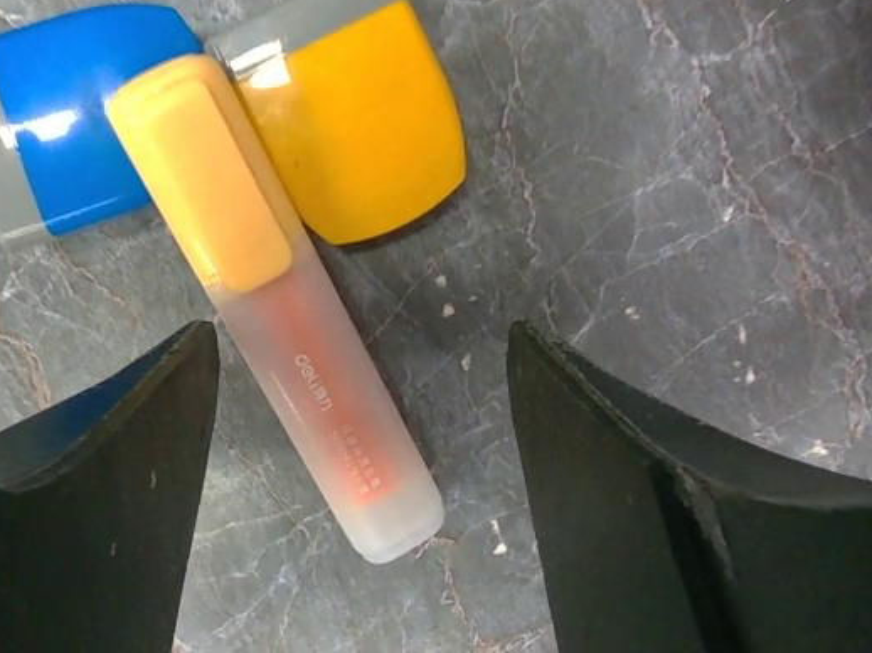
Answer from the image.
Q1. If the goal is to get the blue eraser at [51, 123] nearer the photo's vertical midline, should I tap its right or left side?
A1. Left

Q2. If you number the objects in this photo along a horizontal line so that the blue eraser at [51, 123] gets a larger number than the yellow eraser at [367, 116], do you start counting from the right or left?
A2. Right

